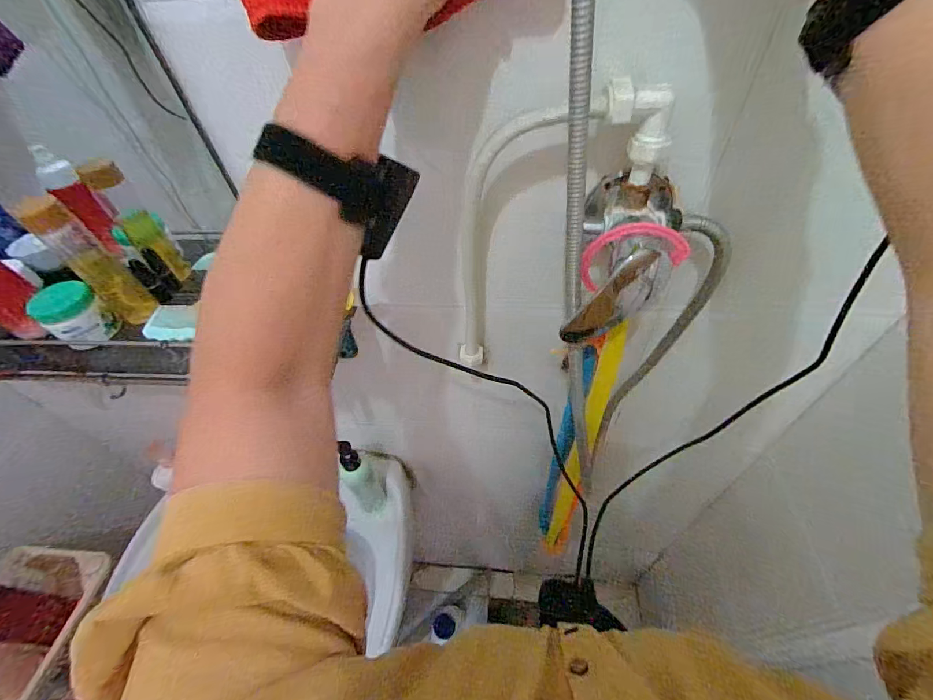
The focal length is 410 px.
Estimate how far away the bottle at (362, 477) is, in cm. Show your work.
Edge pixels: (338, 441), (380, 508)
True size ≈ 14.0 cm
Size in the image = sqrt((380 - 338)^2 + (508 - 441)^2) = 79 px
Depth = focal length * true size / size in the image = 410 * 14.0 / 79 = 72.7 cm
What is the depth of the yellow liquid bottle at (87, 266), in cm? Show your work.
Edge pixels: (27, 198), (148, 318)
True size ≈ 19.2 cm
Size in the image = sqrt((148 - 27)^2 + (318 - 198)^2) = 170 px
Depth = focal length * true size / size in the image = 410 * 19.2 / 170 = 46.3 cm
